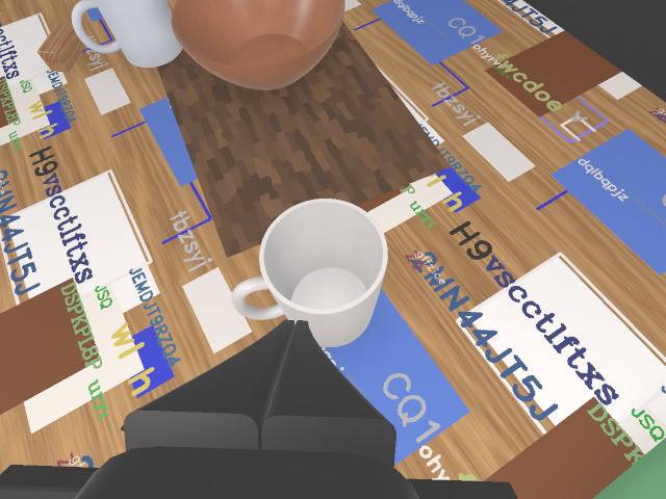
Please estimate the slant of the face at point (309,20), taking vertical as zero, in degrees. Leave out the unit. 40
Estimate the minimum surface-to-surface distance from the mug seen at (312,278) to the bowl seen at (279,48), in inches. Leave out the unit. 7.8
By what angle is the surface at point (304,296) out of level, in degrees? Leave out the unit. 0
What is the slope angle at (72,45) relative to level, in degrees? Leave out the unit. 90
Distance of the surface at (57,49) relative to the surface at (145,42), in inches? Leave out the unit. 4.5
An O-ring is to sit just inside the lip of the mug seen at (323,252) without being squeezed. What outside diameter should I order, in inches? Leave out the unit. 3.2
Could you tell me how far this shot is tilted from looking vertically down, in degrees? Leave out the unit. 27
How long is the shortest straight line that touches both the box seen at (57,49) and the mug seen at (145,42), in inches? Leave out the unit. 1.7
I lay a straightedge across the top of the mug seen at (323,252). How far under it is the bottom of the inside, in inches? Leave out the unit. 4.1
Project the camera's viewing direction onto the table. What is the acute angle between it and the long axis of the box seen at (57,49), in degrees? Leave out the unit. 14
